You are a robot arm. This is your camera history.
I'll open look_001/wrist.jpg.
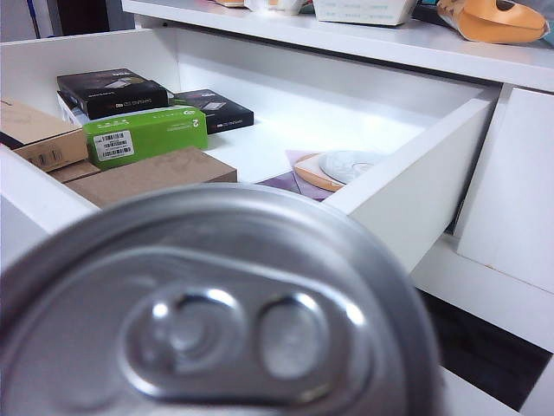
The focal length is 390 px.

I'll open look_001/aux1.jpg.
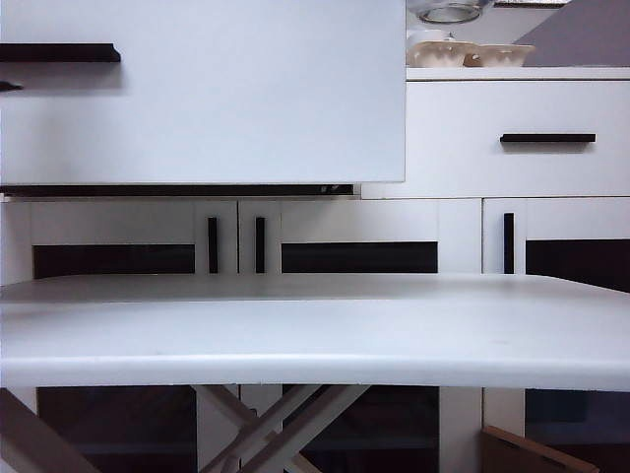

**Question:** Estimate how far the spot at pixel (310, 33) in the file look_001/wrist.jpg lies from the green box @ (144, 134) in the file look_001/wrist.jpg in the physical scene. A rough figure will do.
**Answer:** 23 centimeters.

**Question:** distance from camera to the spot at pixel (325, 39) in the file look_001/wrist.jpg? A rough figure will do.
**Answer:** 46 centimeters.

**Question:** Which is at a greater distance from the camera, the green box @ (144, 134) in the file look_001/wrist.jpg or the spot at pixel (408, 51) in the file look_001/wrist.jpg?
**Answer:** The green box @ (144, 134) in the file look_001/wrist.jpg.

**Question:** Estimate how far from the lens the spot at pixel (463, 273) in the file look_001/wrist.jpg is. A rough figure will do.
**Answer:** 46 centimeters.

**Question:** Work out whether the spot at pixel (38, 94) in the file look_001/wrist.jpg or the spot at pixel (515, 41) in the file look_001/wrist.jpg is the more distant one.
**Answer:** The spot at pixel (38, 94) in the file look_001/wrist.jpg.

